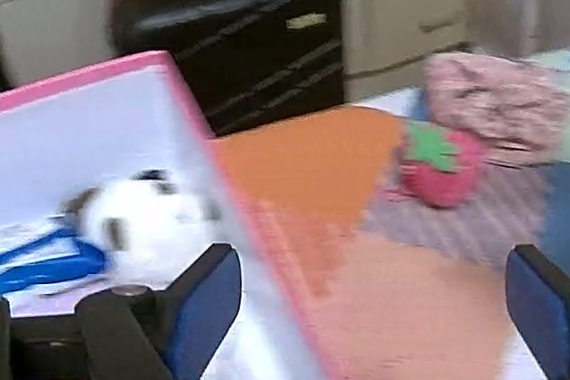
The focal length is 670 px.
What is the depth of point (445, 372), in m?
0.349
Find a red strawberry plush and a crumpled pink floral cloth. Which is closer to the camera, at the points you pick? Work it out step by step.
Red strawberry plush: pixel (442, 160), depth ≈ 43.2 cm
Crumpled pink floral cloth: pixel (498, 100), depth ≈ 49.1 cm
Depths: 43.2 < 49.1
Answer: red strawberry plush
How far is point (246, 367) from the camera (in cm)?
34.4
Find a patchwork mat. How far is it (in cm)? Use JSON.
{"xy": [449, 293], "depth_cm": 39.2}
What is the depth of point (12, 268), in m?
0.315
